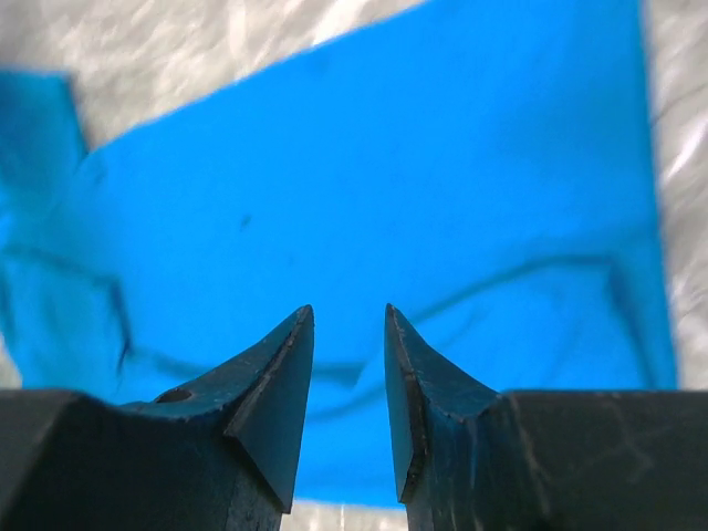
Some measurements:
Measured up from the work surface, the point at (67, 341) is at 0.000 m.
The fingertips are 0.121 m off the work surface.
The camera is 0.246 m above the work surface.
